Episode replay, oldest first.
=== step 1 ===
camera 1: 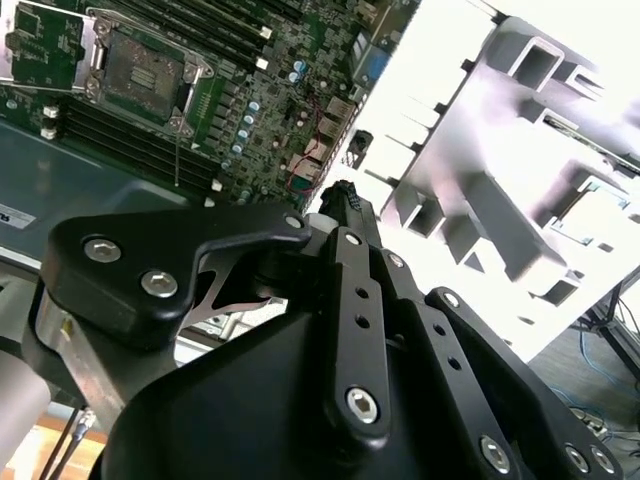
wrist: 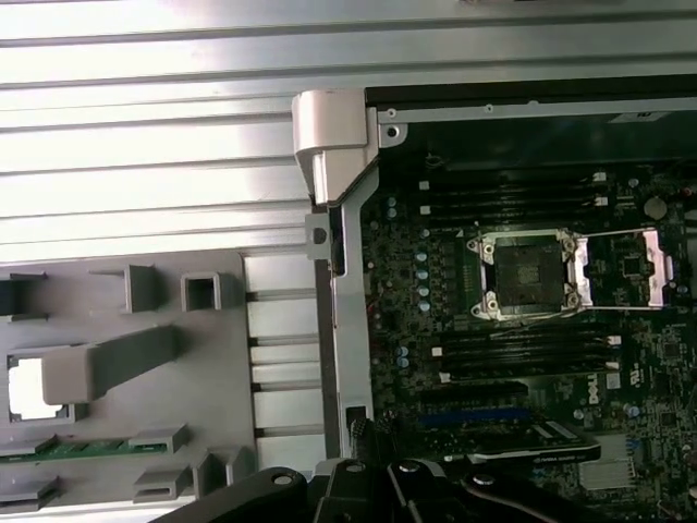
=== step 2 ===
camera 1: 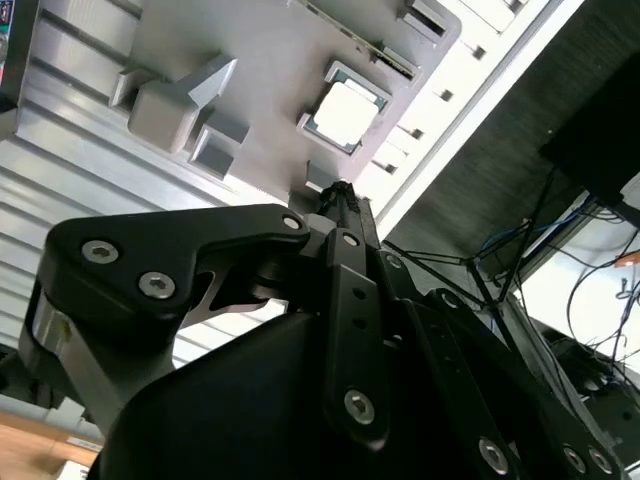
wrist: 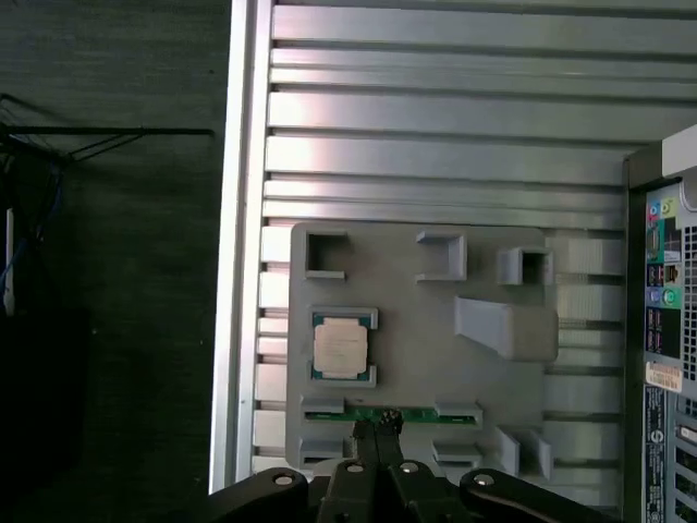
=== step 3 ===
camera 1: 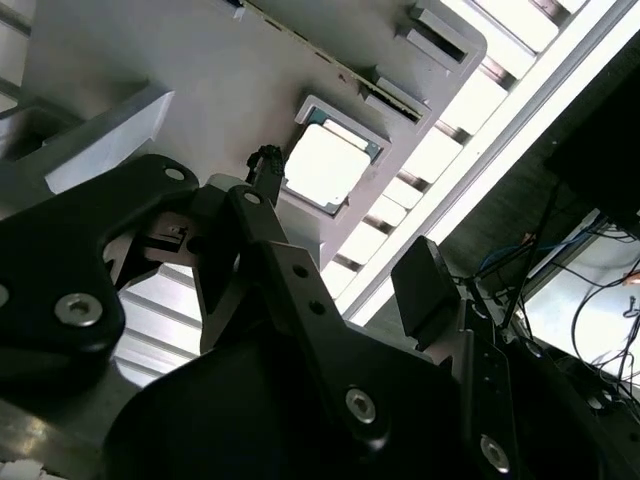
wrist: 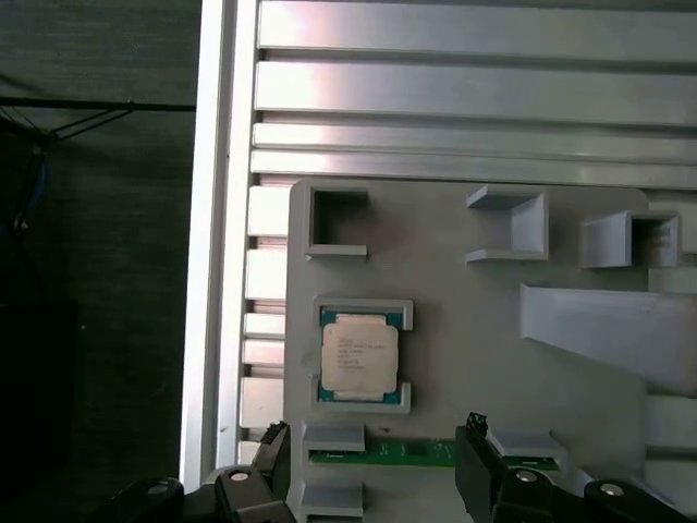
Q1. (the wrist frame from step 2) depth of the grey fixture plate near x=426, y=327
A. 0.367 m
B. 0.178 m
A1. A.

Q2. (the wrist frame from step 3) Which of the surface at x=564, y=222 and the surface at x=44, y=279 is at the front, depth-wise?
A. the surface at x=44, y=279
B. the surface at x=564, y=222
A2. B.

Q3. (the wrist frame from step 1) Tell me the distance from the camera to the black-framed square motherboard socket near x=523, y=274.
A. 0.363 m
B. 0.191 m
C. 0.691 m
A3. A.

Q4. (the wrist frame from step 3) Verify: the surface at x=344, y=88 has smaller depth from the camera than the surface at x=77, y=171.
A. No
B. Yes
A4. B.

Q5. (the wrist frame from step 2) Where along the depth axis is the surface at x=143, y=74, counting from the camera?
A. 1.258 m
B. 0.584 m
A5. A.

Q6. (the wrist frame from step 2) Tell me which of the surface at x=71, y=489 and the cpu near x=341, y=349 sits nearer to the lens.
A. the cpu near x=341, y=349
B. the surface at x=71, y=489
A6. A.

